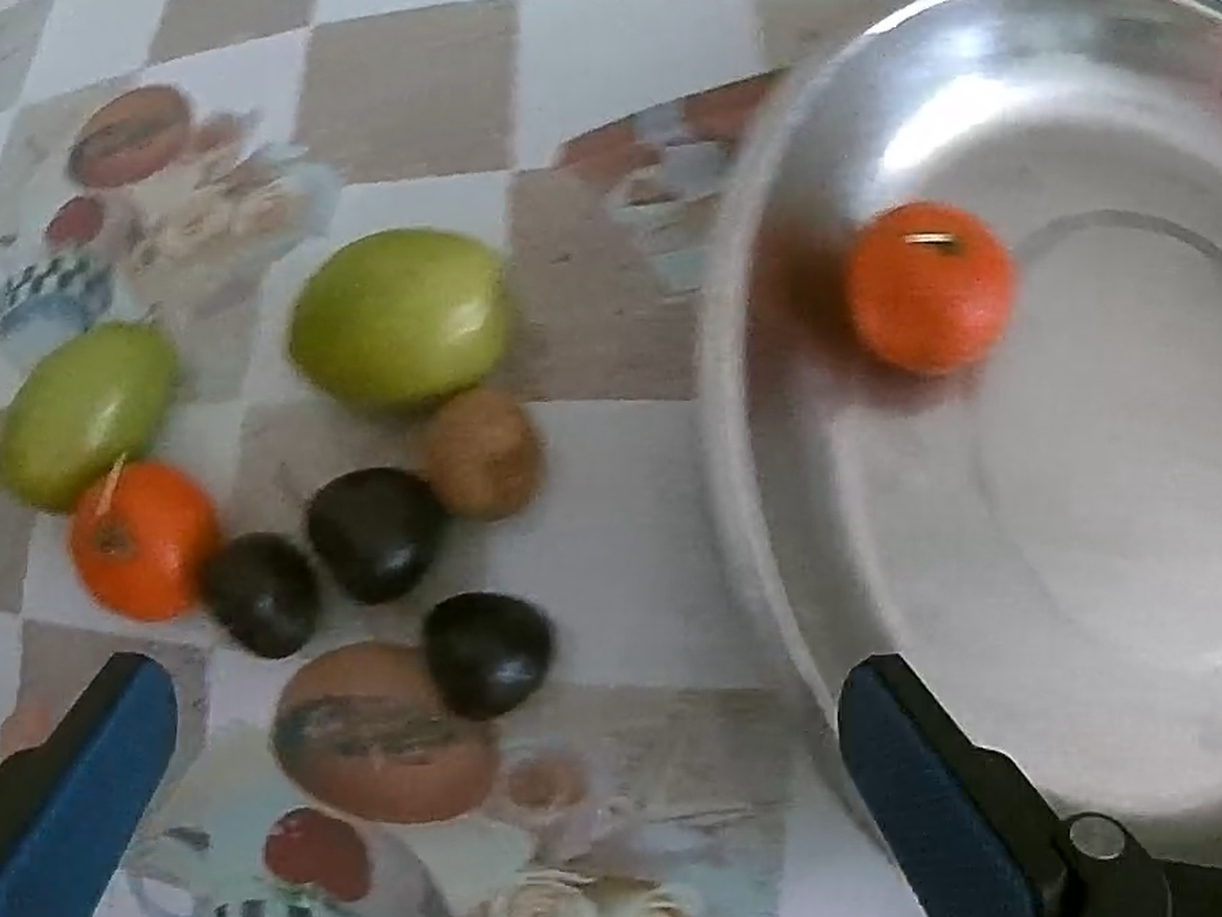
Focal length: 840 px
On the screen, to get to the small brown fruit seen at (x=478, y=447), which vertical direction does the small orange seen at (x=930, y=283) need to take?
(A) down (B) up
A
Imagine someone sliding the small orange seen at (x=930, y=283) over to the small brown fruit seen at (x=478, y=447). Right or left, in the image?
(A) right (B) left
B
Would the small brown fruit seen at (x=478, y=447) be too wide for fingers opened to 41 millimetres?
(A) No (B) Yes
A
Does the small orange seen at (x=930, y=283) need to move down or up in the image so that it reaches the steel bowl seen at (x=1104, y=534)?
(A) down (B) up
A
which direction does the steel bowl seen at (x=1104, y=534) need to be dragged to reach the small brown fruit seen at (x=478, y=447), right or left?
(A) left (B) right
A
